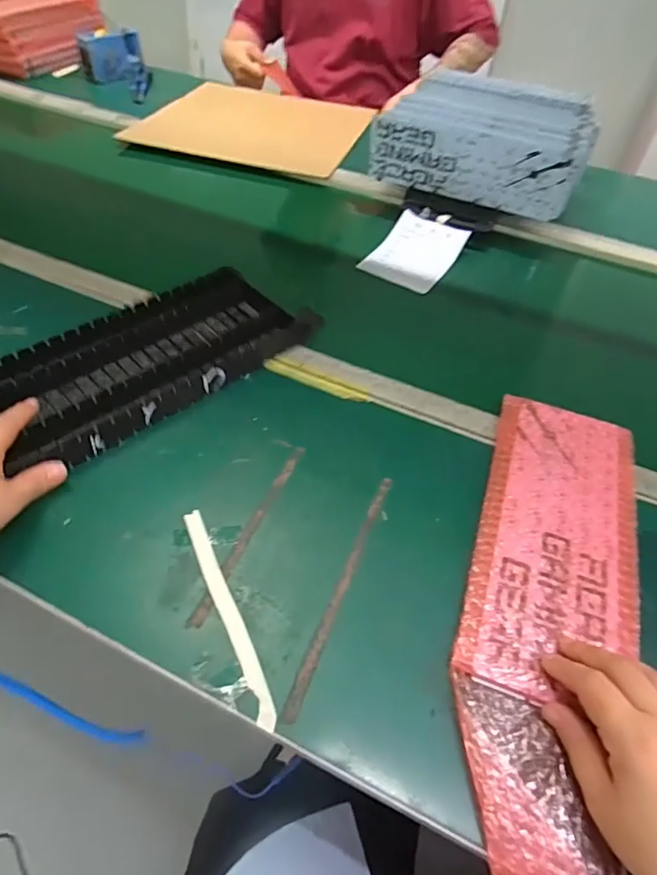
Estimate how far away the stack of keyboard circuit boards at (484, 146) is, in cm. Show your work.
Endpoints: (373, 121), (583, 173)
Physical size ~ 34.7 cm
Apparent size = sqrt((583 - 373)**2 + (173 - 121)**2) = 216 px
Focal length ~ 510 px
Distance from the camera = focal length * physical size / apparent size = 510 * 34.7 / 216 = 81.9 cm
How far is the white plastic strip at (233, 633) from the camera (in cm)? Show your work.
Endpoints: (191, 511), (272, 732)
Physical size ~ 17.1 cm
Apparent size = sqrt((272 - 191)**2 + (732 - 511)**2) = 235 px
Distance from the camera = focal length * physical size / apparent size = 510 * 17.1 / 235 = 37.1 cm
